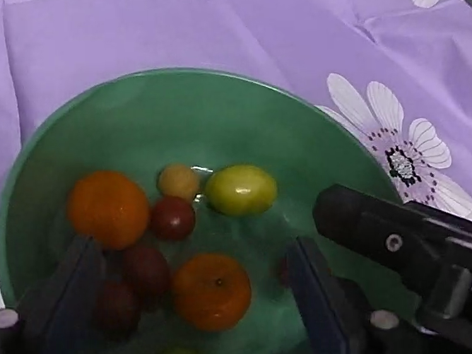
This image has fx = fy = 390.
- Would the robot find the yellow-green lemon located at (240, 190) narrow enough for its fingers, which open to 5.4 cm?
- Yes
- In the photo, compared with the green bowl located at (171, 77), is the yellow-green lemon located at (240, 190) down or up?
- Down
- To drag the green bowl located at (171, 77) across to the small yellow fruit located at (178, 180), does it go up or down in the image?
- Down
